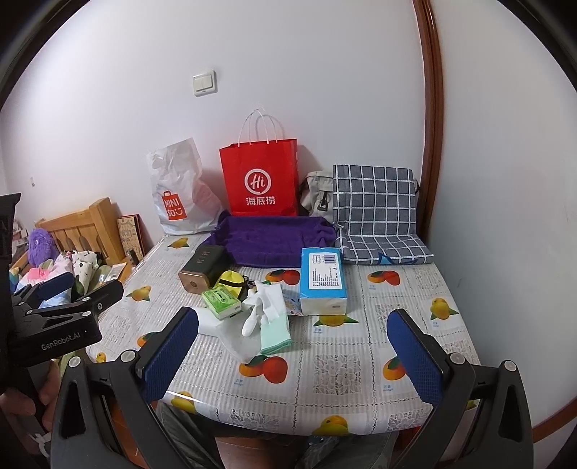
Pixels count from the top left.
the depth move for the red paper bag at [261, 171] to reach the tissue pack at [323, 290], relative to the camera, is closer
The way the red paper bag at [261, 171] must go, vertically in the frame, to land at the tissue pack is down.
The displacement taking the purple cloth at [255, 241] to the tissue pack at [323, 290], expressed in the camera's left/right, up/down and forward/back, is 16.9 centimeters to the right, 9.5 centimeters down and 25.0 centimeters back.
